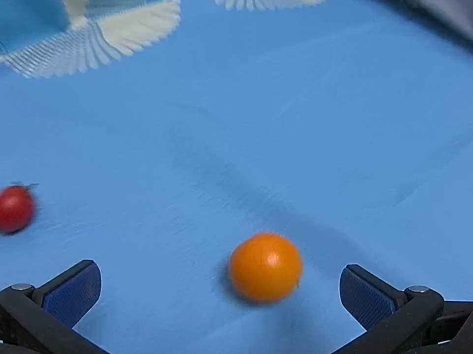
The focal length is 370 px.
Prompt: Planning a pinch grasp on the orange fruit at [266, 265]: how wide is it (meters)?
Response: The orange fruit at [266, 265]: about 0.04 meters.

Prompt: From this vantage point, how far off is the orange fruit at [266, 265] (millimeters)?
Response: Looks like 180 millimeters.

